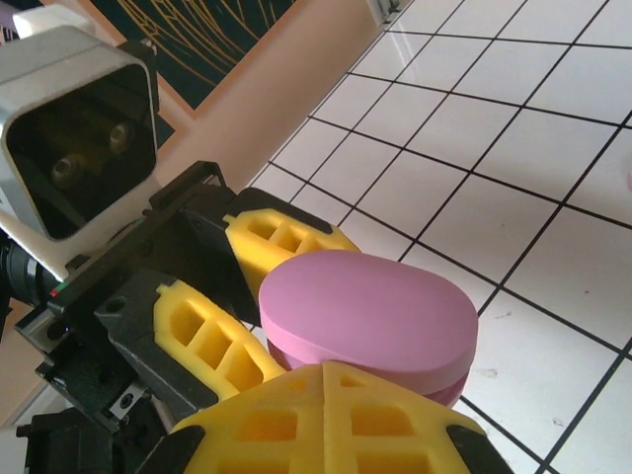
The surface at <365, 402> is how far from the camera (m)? 0.071
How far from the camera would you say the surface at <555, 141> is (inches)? 15.7
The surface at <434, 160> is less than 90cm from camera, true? Yep.
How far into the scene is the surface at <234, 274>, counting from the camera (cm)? 15.1
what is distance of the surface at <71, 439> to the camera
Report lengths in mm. 331
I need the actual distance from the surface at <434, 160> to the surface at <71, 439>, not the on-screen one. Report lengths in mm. 460
